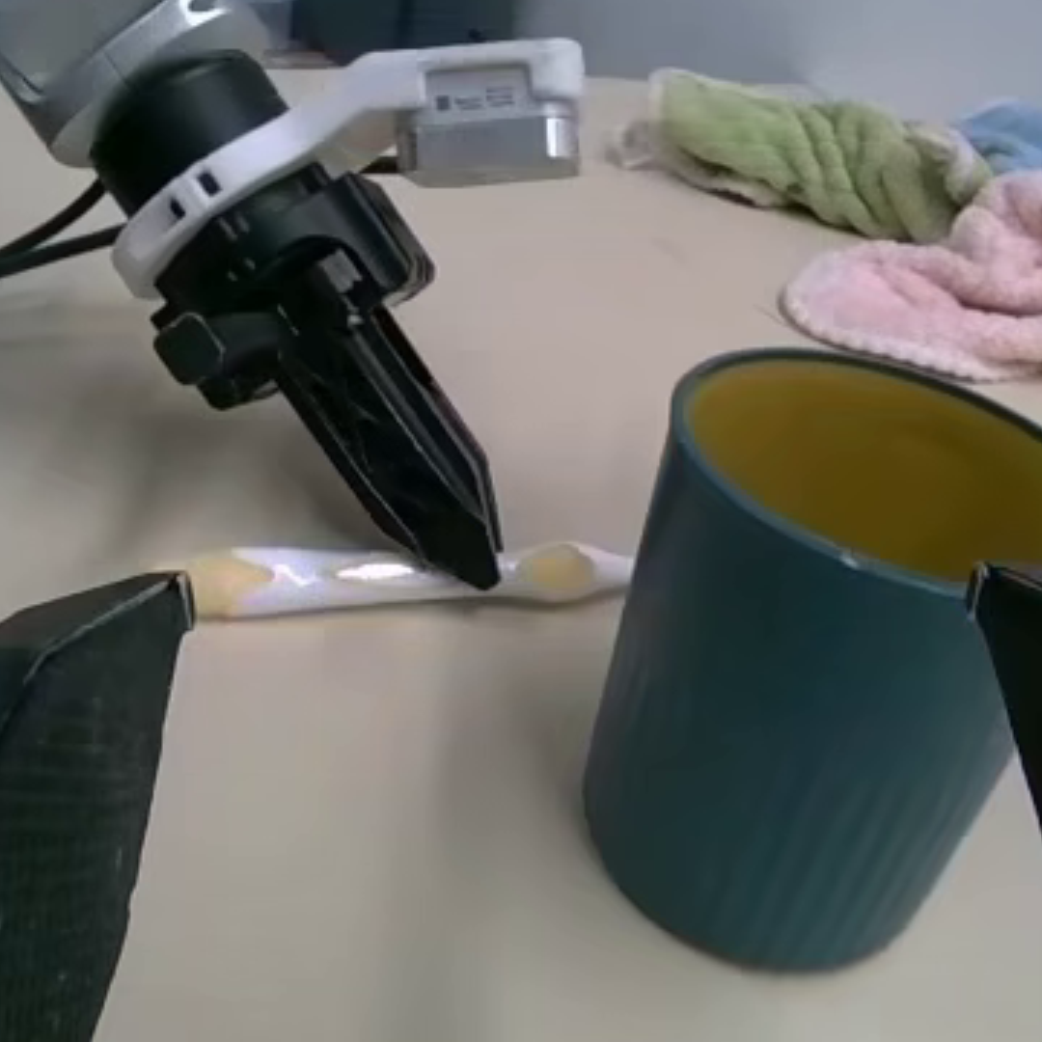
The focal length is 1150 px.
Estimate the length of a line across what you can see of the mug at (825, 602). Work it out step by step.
Actual span ~ 12.1 cm
Edges: (643, 908), (954, 389)
Span in pixels = sqrt((954 - 643)**2 + (908 - 389)**2) = 605 px
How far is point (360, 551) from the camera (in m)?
0.305
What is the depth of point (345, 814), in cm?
23.3
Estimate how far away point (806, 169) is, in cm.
64.8
